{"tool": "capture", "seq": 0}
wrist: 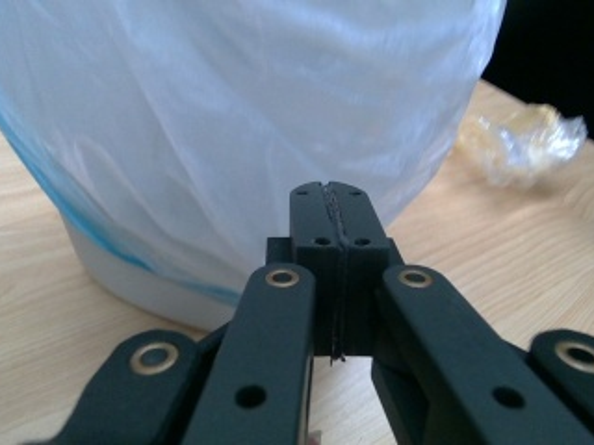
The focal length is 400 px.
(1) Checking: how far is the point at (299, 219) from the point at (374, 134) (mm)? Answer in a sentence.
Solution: The Euclidean distance from the point at (299, 219) to the point at (374, 134) measures 76 mm.
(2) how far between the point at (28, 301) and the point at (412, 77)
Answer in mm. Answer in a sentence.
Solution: The distance from the point at (28, 301) to the point at (412, 77) is 271 mm.
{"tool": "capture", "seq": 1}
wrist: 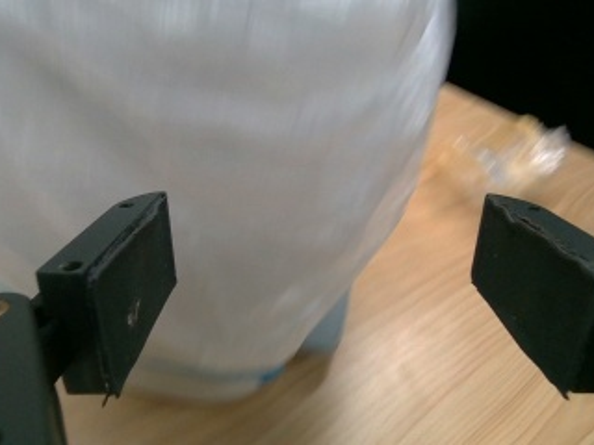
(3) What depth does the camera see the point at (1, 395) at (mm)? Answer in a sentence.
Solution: Seen from the camera, the point at (1, 395) lies at a depth of 51 mm.
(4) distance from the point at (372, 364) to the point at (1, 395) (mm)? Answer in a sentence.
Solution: The distance of the point at (372, 364) from the point at (1, 395) is about 258 mm.
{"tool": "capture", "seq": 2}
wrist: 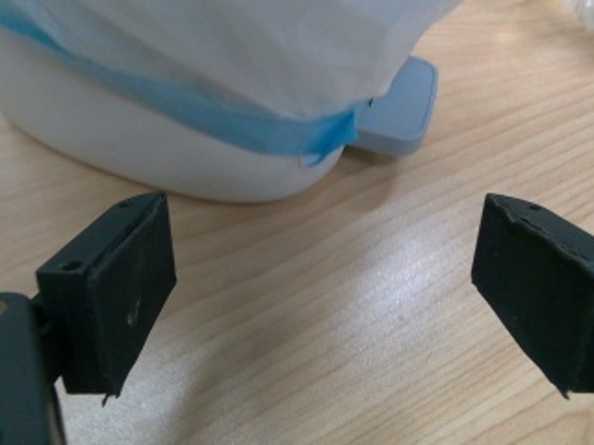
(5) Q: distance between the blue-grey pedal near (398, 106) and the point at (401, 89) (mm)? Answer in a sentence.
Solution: The estimated distance from the point at (401, 89) to the blue-grey pedal near (398, 106) is 13 mm.
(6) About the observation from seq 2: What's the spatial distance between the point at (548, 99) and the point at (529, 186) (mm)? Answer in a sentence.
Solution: Between the point at (548, 99) and the point at (529, 186), the distance is 92 mm.
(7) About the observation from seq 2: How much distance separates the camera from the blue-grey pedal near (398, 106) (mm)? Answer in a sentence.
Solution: From where the picture was taken, the blue-grey pedal near (398, 106) is about 182 mm away.
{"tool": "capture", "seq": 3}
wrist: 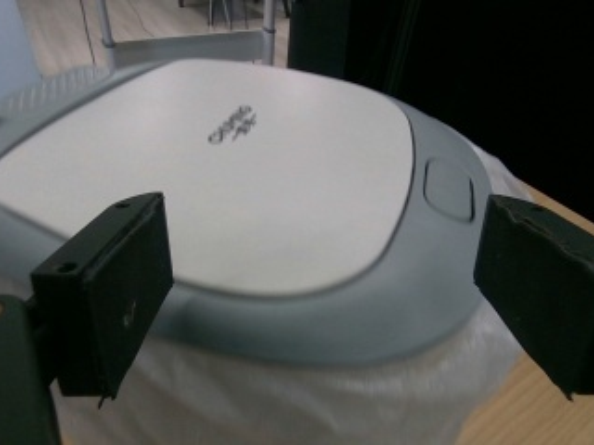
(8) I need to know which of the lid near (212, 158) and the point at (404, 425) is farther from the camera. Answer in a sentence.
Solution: Comparing the point at (404, 425) and the lid near (212, 158), the more distant object is the lid near (212, 158).
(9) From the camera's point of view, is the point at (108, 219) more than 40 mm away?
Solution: Yes
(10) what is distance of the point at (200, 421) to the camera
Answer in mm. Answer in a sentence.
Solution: In this image, the depth of the point at (200, 421) is roughly 111 mm.
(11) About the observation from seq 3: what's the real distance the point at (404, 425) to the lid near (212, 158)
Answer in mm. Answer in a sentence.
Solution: In the real scene, the point at (404, 425) and the lid near (212, 158) are separated by 115 mm, point to point.
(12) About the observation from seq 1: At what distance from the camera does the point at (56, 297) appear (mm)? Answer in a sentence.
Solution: In camera coordinates, the point at (56, 297) has a depth of 68 mm.
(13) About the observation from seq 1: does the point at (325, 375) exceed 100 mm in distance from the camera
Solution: Yes
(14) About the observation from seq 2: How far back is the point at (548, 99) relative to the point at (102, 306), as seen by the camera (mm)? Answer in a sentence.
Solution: Relative to the point at (102, 306), the point at (548, 99) is further back by 190 mm.
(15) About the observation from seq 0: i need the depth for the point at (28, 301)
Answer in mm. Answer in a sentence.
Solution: Looking through the camera, the point at (28, 301) is about 265 mm away.
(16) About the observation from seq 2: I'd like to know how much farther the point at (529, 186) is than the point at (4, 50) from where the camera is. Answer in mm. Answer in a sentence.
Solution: Relative to the camera, the point at (529, 186) is deeper than the point at (4, 50) by 73 mm.
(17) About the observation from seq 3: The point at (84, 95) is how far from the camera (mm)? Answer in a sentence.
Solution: The depth of the point at (84, 95) is 190 mm.
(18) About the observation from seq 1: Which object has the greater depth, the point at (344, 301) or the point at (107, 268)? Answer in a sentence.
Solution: Measured from the camera, the farther of the point at (344, 301) and the point at (107, 268) is the point at (344, 301).
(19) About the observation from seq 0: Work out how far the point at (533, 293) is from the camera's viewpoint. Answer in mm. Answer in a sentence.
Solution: In camera coordinates, the point at (533, 293) has a depth of 333 mm.
